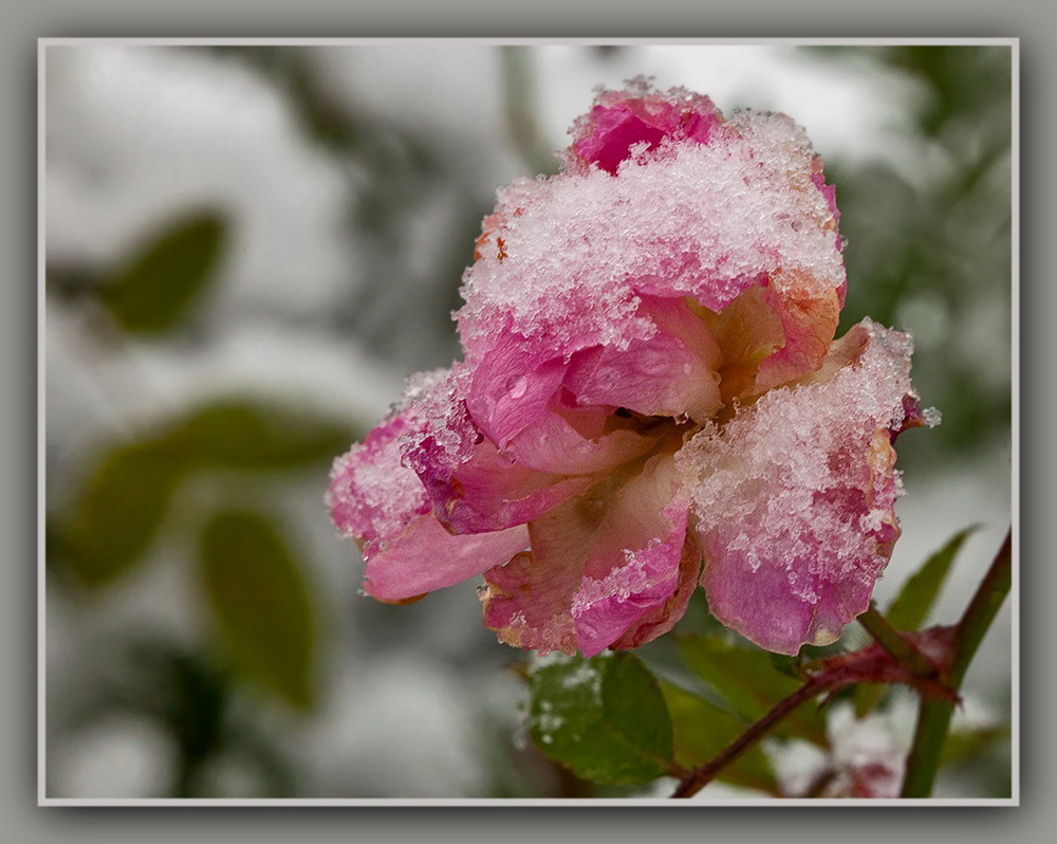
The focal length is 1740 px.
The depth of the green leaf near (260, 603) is 30.0 cm.
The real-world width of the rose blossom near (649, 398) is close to 6.0 cm.
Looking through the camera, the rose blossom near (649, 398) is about 18.4 cm away.
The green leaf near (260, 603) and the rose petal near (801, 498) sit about 14.3 cm from each other.
